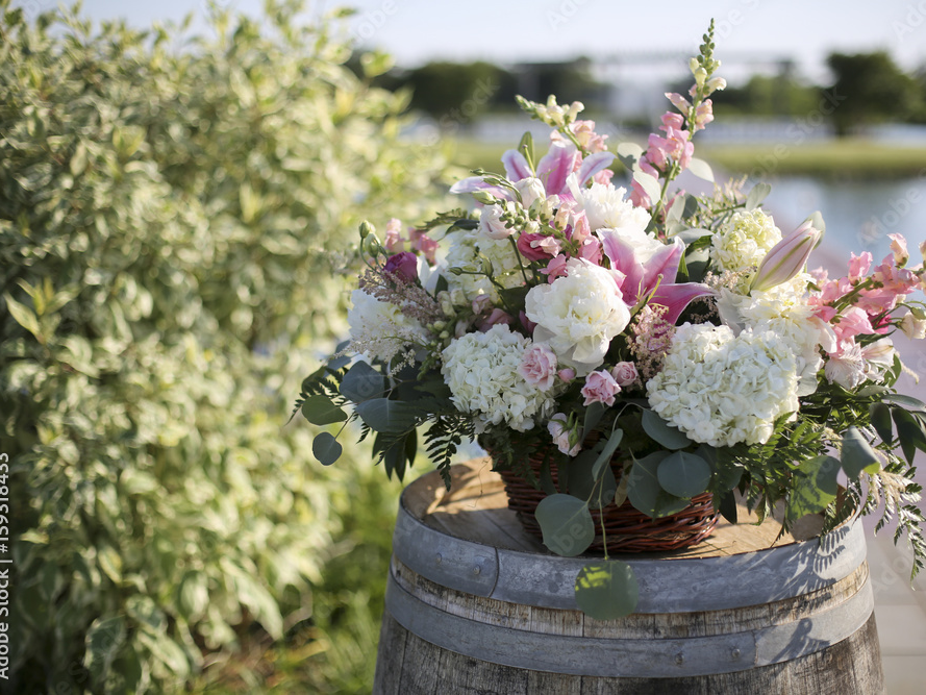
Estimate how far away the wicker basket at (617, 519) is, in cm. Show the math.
Opposite edges: (508, 504), (714, 529)
Actual size ≈ 28.2 cm
Size in the image = √((714 - 508)² + (529 - 504)²) = 208 px
Focal length ≈ 690 px
Depth = focal length · actual size / size in the image = 690 · 28.2 / 208 = 93.5 cm
